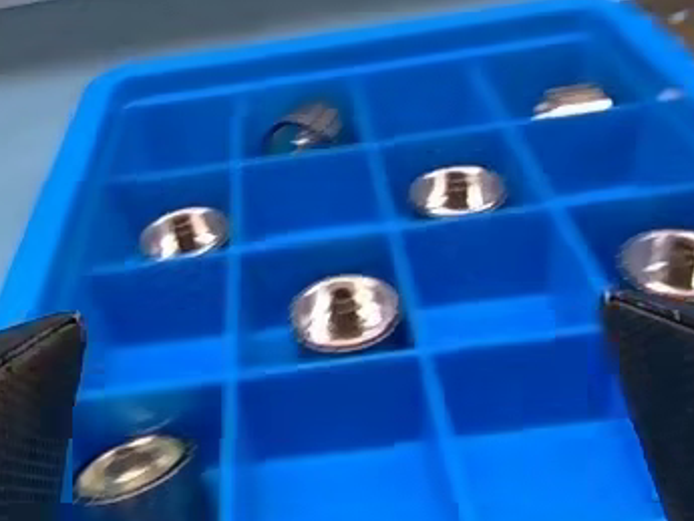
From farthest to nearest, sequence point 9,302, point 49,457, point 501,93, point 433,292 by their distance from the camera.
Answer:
1. point 501,93
2. point 433,292
3. point 9,302
4. point 49,457

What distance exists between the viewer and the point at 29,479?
0.268ft

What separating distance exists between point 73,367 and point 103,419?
0.124 meters

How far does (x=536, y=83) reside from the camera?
0.343 m

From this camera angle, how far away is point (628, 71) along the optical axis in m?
0.313

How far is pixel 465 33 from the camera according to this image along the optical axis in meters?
0.338

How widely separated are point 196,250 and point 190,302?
24 millimetres

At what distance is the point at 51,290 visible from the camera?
0.225m

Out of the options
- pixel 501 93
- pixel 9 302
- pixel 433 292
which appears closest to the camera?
pixel 9 302

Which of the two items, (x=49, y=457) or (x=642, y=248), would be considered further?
(x=642, y=248)

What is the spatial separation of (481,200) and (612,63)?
0.091 metres

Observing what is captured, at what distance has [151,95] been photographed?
333 millimetres

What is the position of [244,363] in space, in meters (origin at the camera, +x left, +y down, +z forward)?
(0.031, 0.031, 0.240)

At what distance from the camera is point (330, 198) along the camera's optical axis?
0.300 meters

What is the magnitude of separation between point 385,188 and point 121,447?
122mm

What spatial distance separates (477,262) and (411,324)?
42mm

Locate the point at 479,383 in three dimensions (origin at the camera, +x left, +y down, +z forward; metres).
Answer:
(-0.035, 0.033, 0.218)

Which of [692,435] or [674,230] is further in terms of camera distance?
[674,230]

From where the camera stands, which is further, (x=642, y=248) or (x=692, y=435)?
(x=642, y=248)

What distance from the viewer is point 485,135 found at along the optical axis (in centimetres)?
29.8

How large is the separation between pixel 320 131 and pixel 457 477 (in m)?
0.171

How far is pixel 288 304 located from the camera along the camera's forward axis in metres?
0.261

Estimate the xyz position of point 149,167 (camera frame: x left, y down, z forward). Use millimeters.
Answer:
(85, -40, 336)
